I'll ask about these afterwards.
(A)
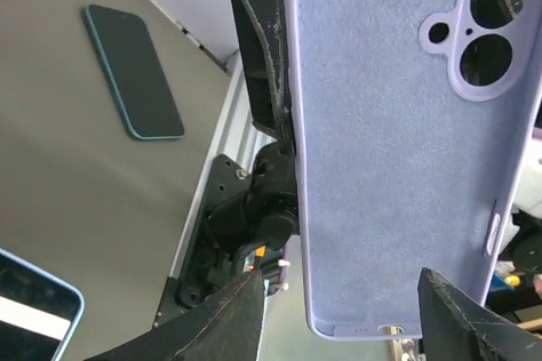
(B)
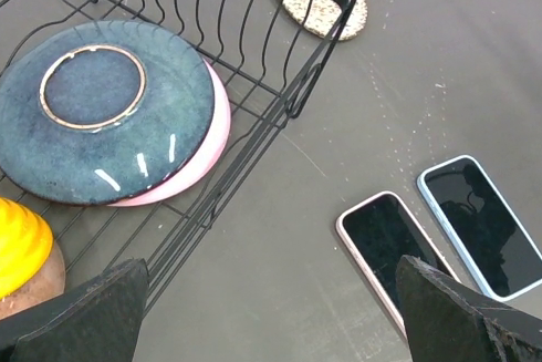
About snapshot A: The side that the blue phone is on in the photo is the left.
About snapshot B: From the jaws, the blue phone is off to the right as seen in the photo.
